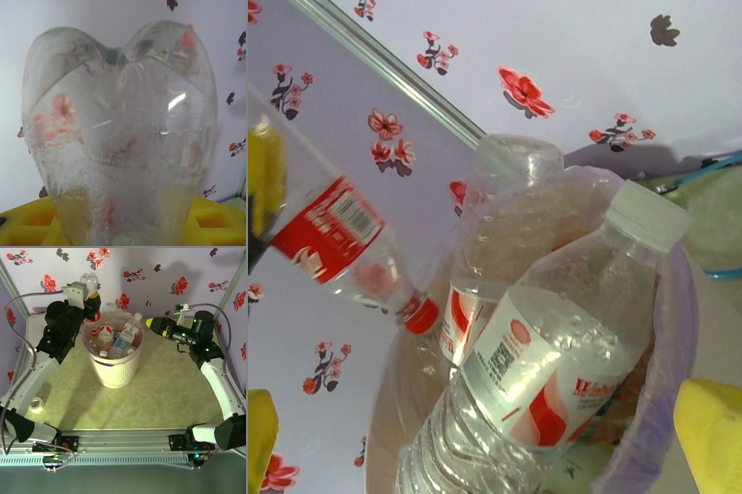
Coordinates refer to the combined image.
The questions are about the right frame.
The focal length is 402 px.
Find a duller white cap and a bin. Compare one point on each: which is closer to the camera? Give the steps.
Duller white cap: at (645, 214), depth ≈ 16.1 cm
Bin: at (405, 396), depth ≈ 32.6 cm
Comparison: 16.1 < 32.6
Answer: duller white cap
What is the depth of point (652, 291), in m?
0.165
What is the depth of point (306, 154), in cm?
25.8
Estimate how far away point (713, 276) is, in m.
0.485
